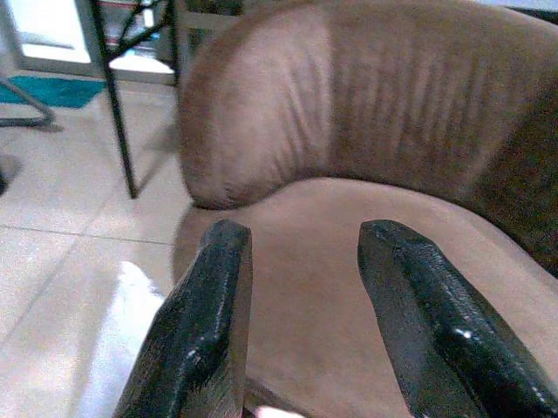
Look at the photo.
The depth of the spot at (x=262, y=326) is 0.487 meters.
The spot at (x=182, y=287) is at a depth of 0.067 meters.
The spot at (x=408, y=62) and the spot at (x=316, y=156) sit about 0.259 meters from each other.
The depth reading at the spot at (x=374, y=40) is 0.689 meters.
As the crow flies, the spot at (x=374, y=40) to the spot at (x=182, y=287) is 0.739 meters.
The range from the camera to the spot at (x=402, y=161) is 0.758 meters.
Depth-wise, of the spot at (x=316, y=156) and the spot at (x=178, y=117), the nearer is the spot at (x=178, y=117).
